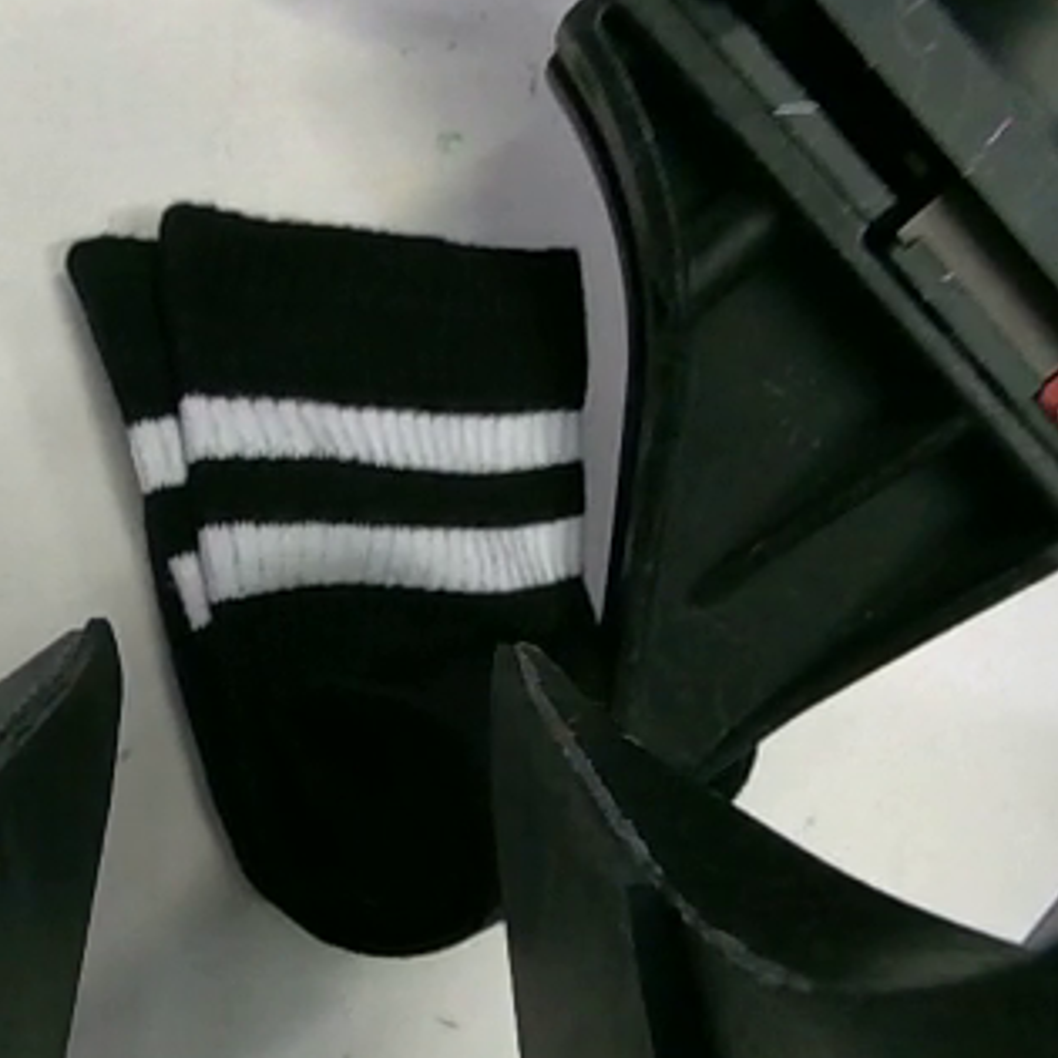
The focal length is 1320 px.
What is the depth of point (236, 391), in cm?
19.6
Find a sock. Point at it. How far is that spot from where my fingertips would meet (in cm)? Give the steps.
Where the fingertips would meet: pixel (302, 669), depth: about 14.9 cm
Sock: pixel (371, 394), depth: about 20.7 cm
Ahead = object depth - fingertip depth = 20.7 - 14.9 = 5.8 cm
Right of the fingertips: about 0.8 cm
Down from the fingertips: about -3.6 cm
Distance = sqrt(ahead^2 + right^2 + down^2) = sqrt(5.8^2 + 0.8^2 + (-3.6)^2) = 6.9 cm
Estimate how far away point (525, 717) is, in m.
0.125
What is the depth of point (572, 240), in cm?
26.4
